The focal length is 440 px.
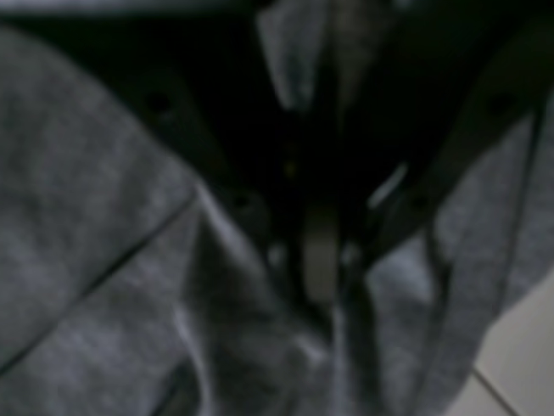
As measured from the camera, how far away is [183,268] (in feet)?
0.43

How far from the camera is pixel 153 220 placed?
14.0 centimetres

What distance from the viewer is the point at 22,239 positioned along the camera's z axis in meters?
0.15

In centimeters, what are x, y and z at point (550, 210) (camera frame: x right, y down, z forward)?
(7.1, 0.1, 10.7)

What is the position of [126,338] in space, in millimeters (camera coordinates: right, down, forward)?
(-43, 38, 135)

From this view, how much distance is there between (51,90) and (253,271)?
89 millimetres

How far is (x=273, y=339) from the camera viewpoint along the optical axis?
12.0 centimetres

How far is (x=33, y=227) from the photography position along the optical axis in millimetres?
149

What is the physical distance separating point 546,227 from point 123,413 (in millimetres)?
129

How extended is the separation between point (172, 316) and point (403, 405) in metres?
0.07

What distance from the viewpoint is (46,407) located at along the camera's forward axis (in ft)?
0.47

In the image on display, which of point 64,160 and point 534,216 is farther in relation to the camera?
point 64,160

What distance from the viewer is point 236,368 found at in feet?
0.40

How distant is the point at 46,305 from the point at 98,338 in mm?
22

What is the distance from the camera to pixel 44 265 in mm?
147

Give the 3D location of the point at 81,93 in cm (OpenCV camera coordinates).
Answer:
(-6.0, -3.5, 14.9)

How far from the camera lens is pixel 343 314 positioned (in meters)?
0.11

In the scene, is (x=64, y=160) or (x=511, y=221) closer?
(x=511, y=221)

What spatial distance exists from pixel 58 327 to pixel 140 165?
5.4cm
